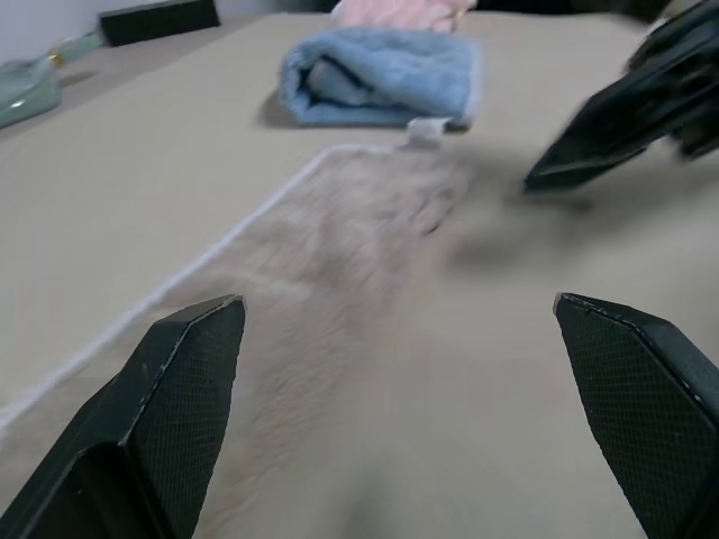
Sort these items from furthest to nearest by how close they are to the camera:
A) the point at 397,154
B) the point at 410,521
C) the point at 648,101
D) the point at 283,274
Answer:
the point at 397,154 > the point at 283,274 > the point at 648,101 > the point at 410,521

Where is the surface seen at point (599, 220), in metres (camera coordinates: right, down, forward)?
(0.127, -0.027, 0.235)

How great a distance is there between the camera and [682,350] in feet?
0.223

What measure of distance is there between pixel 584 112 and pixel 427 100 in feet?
0.553

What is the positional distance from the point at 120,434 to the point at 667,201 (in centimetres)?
27.9

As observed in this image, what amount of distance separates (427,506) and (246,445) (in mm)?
64

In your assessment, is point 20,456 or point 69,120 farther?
point 69,120

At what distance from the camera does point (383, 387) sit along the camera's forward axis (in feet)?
0.557

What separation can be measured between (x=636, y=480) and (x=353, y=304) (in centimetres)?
14.0

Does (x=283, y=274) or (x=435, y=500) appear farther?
(x=283, y=274)

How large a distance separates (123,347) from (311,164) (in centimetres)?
17.5

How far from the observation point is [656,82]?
0.552ft

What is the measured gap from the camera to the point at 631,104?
174 millimetres

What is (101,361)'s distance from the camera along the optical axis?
0.627 feet

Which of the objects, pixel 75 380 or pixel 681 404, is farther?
pixel 75 380

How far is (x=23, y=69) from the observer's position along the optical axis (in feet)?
1.626

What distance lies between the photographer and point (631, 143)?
0.180 m

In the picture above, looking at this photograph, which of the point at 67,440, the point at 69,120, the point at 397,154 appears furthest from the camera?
the point at 69,120

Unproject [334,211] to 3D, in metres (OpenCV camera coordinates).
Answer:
(-0.015, -0.035, 0.262)

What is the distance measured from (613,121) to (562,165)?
26mm

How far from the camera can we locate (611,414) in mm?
81

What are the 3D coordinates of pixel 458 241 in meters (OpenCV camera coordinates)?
(0.051, -0.015, 0.231)

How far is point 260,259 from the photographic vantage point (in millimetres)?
235
